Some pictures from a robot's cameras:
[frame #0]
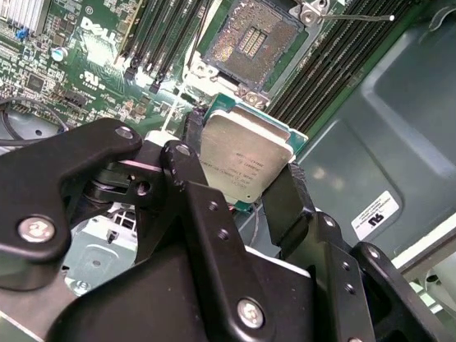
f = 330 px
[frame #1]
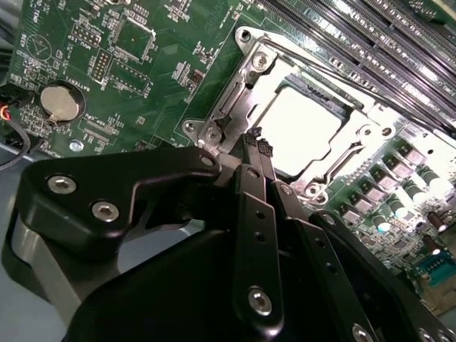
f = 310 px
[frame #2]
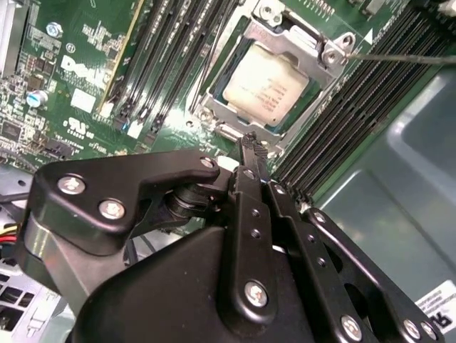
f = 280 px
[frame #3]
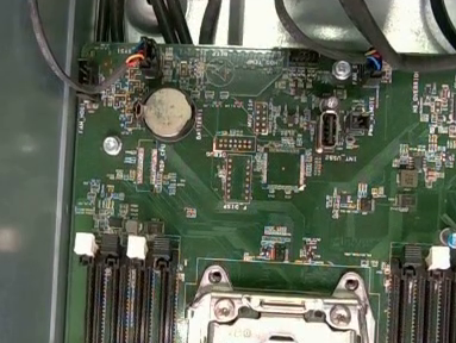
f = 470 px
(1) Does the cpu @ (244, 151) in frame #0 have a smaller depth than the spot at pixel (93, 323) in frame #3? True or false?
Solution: true
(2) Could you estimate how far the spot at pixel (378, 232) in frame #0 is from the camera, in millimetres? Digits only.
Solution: 184
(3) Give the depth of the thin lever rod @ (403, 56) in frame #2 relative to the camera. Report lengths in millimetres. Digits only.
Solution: 127
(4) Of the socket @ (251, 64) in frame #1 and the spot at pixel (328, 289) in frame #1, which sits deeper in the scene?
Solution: socket @ (251, 64) in frame #1
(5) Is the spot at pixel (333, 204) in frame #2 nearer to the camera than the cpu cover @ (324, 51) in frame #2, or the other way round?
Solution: cpu cover @ (324, 51) in frame #2
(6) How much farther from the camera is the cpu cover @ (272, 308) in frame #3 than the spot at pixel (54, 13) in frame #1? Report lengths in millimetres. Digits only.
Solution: 46
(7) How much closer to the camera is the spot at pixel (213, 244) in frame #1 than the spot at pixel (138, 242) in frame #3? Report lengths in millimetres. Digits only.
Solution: 93
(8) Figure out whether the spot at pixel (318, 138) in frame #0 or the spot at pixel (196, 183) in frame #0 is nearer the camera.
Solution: spot at pixel (196, 183) in frame #0
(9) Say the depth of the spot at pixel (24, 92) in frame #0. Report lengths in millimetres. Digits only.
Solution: 255
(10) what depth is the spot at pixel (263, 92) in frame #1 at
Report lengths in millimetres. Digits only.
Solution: 152
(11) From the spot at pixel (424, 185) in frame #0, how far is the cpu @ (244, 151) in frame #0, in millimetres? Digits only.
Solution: 99
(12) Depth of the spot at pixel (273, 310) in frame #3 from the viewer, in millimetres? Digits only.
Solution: 187
